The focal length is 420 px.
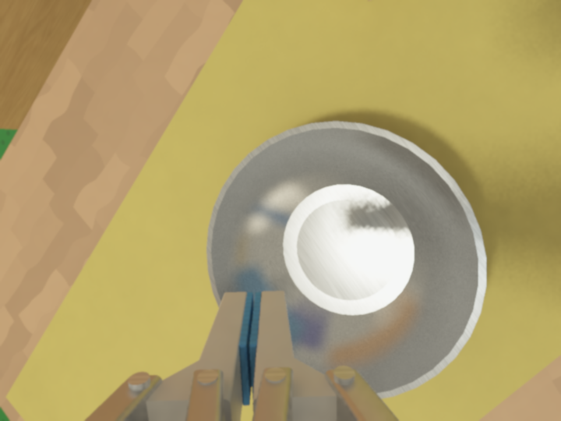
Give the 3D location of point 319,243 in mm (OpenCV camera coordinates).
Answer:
(22, 19, 241)

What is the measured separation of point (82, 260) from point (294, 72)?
214mm

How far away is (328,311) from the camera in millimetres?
243

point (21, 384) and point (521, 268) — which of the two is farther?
point (21, 384)

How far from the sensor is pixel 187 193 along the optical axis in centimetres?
27.5

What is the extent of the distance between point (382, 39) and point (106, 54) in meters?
0.189

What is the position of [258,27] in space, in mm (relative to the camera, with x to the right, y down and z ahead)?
(-13, -107, 243)

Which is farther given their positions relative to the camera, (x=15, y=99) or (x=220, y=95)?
(x=15, y=99)

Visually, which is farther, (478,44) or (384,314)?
(384,314)

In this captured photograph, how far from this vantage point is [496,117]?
0.204m

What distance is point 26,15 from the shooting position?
554mm

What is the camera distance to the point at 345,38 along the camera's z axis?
0.226 metres

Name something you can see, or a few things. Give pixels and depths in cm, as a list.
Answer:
- bowl (354, 250): 23.4 cm

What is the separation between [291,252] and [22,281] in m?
0.245

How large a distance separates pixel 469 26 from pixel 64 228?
1.000ft

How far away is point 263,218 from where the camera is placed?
0.241 meters

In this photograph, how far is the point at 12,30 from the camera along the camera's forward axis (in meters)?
0.555

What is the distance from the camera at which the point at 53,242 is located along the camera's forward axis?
0.329m
